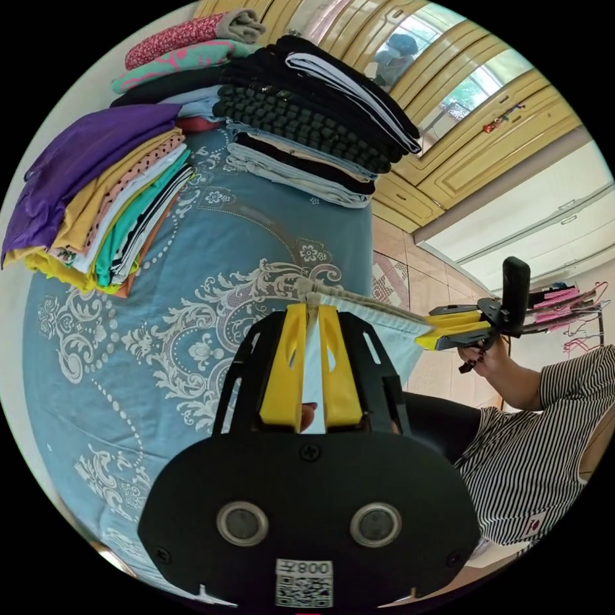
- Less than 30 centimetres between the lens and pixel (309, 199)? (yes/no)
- no
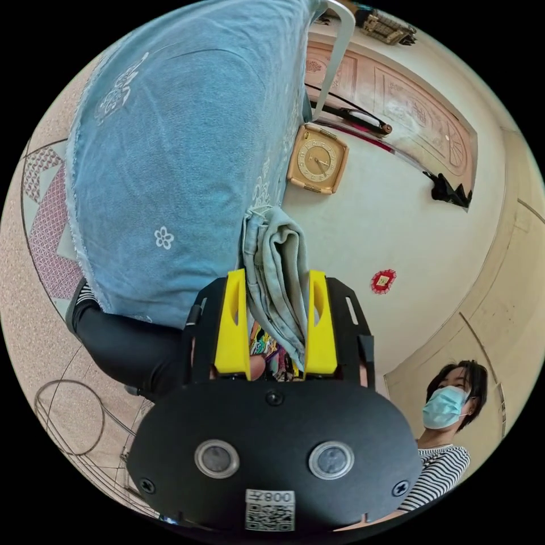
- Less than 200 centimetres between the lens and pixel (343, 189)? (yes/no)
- yes
